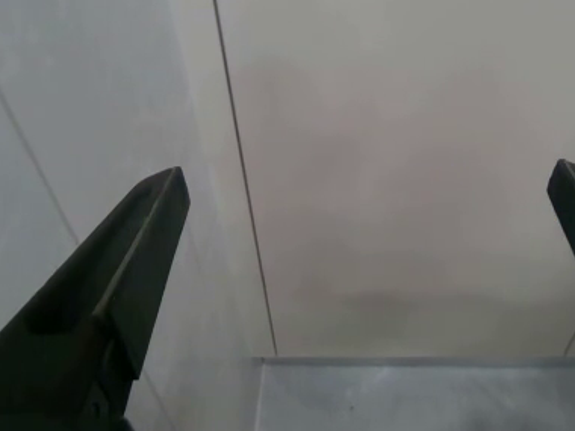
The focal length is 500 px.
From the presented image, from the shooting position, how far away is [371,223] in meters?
0.500

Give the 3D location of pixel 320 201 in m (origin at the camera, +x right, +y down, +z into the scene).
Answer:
(0.034, -0.014, 0.484)

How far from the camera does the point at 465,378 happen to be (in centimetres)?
74.2

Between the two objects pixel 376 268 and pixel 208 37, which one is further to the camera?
pixel 376 268

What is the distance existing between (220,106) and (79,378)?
360 mm

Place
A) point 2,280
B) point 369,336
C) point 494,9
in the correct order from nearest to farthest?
point 2,280
point 494,9
point 369,336

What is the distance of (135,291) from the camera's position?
0.096 m

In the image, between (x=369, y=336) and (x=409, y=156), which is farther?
(x=369, y=336)

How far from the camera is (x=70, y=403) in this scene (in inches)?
2.87

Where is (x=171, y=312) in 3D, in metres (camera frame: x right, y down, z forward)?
(-0.087, 0.074, 0.387)

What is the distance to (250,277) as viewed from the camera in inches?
22.51

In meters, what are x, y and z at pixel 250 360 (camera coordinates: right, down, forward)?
(-0.048, 0.199, 0.682)

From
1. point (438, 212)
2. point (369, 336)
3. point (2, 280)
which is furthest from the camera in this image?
point (369, 336)

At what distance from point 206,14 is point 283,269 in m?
0.293

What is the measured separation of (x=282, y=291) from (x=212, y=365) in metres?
0.130

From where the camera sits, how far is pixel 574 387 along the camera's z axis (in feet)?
2.346

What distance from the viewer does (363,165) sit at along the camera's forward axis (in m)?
0.449

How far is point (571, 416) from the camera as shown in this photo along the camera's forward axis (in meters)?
0.691

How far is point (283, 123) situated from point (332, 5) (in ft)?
0.358

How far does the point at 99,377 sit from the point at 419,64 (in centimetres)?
35.6

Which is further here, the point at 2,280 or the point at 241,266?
the point at 241,266

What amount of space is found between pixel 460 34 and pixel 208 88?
8.06 inches

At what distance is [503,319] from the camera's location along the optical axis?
608 millimetres
